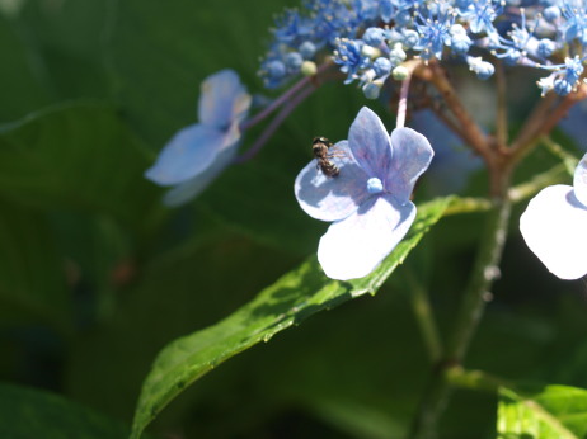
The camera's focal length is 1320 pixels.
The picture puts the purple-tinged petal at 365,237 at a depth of twenty-one centimetres.
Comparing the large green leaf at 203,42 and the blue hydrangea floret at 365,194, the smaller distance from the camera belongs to the blue hydrangea floret.
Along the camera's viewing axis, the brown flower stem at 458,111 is twenty-three centimetres out.
